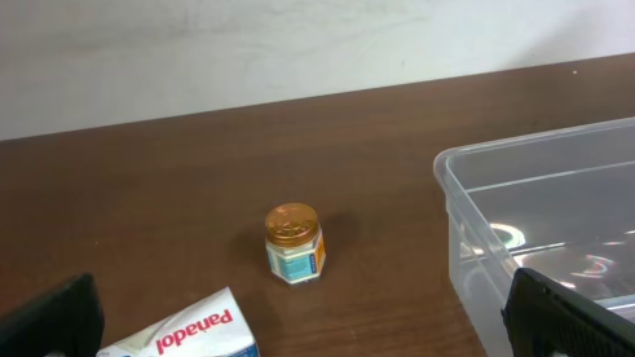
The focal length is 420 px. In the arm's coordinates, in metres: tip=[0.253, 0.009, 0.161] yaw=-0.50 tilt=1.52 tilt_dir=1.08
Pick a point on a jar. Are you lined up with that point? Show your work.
Jar: pixel (296, 254)
Going straight down, the gripper lands: below the picture
Offset right in the picture ≈ -0.024 m
Offset up in the picture ≈ 0.163 m
Picture right, in the arm's axes = (cos(yaw), sin(yaw)) = (cos(-0.50), sin(-0.50)) = (0.878, -0.479)
Picture up, in the arm's axes = (-sin(yaw), cos(yaw)) = (0.479, 0.878)
Move = offset right · picture right + offset up · picture up = -0.024 · (0.878, -0.479) + 0.163 · (0.479, 0.878) = (0.057, 0.155) m
New position = tip + move = (0.253, 0.009) + (0.057, 0.155) = (0.310, 0.164) m
Length of the move = √(0.057² + 0.155²) = 0.165 m
Lined up (within 0.02 m)? 0.165 ≥ 0.02, so no
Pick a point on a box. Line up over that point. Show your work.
Box: pixel (198, 343)
Going straight down, the gripper lands: below the picture
Offset right in the picture ≈ -0.086 m
Offset up in the picture ≈ 0.100 m
Picture right, in the arm's axes = (cos(yaw), sin(yaw)) = (cos(-0.50), sin(-0.50)) = (0.878, -0.479)
Picture up, in the arm's axes = (-sin(yaw), cos(yaw)) = (0.479, 0.878)
Move = offset right · picture right + offset up · picture up = -0.086 · (0.878, -0.479) + 0.100 · (0.479, 0.878) = (-0.028, 0.129) m
New position = tip + move = (0.253, 0.009) + (-0.028, 0.129) = (0.225, 0.138) m
Length of the move = √((-0.028)² + 0.129²) = 0.132 m
Lined up to begin with (within 0.02 m)? 0.132 ≥ 0.02, so no
